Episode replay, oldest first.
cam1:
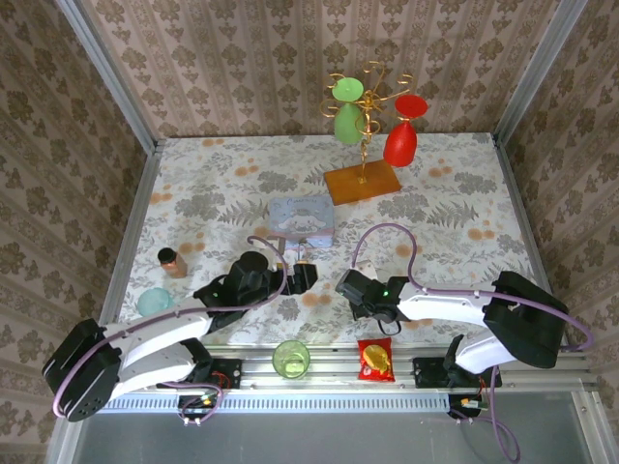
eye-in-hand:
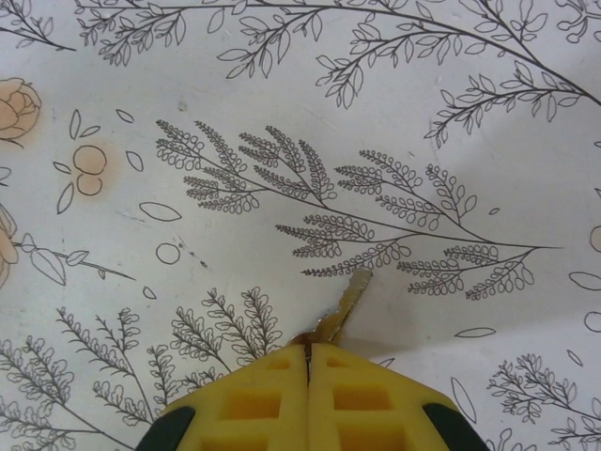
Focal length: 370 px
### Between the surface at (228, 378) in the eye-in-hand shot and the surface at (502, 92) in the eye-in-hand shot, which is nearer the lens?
The surface at (228, 378) in the eye-in-hand shot.

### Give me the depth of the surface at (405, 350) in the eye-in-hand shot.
9.8 cm.

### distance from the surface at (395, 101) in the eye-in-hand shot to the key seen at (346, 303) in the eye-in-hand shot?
5.5 cm.

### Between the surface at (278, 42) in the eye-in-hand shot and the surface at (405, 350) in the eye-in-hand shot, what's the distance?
8.9 cm.

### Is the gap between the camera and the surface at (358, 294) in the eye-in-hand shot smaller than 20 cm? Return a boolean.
True

